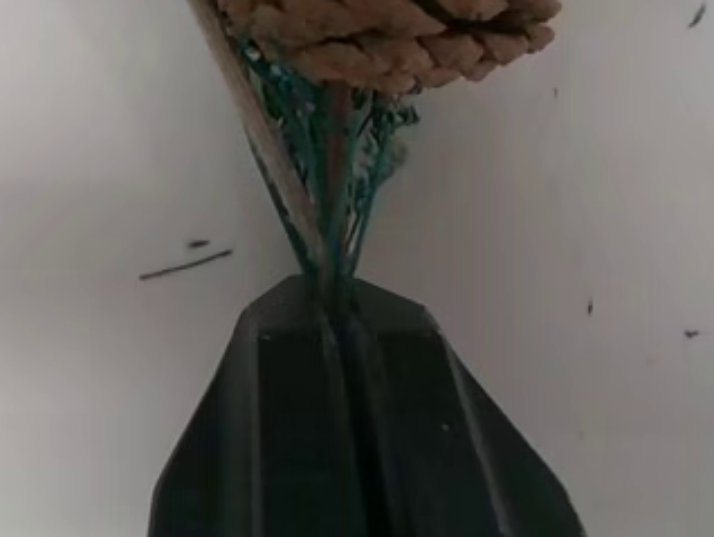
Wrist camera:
Prompt: From this vantage point, how far off is the sparse sprig at (337, 171), in inches? Number only.
Response: 3.9

Prompt: Depth of the surface at (198, 228) from the viewer, in inches? Number only.
Response: 4.4

Prompt: Between the surface at (607, 347) and the surface at (319, 158), which is further from where the shot was taken?
Response: surface at (607, 347)

Prompt: How far away from the viewer does the surface at (263, 3) sit, in inches? Number only.
Response: 3.4

Prompt: The surface at (295, 398) or the surface at (72, 385): which one is nearer the camera?
Response: surface at (295, 398)

Prompt: Can you measure the sparse sprig at (337, 171) to the surface at (607, 347), in inches? Number only.
Response: 1.9

Prompt: is the surface at (90, 178) closer than 9 inches to the camera
(yes/no)
Response: yes

Prompt: Any idea how far the surface at (319, 158) is from the surface at (198, 228), in inches? Number only.
Response: 0.8

